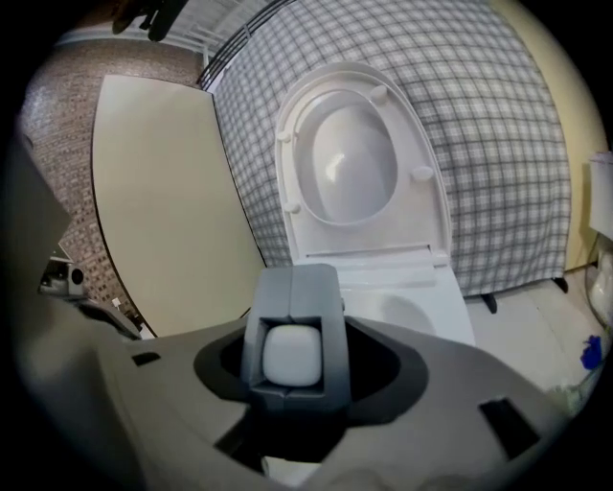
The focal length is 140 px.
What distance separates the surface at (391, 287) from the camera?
Approx. 244 mm
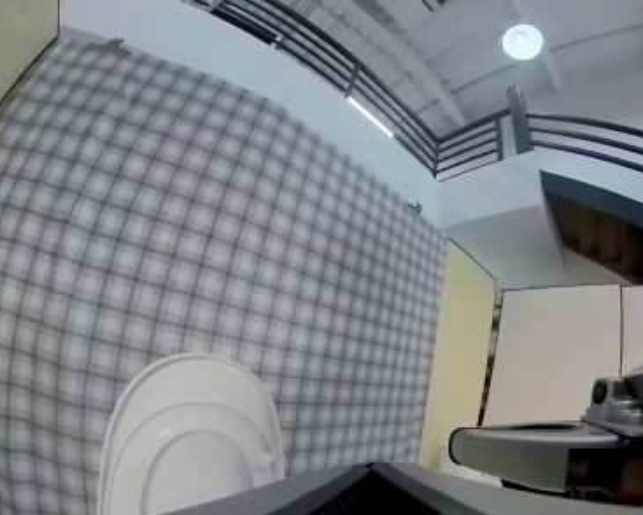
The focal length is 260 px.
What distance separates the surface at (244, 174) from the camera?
Approx. 790 mm
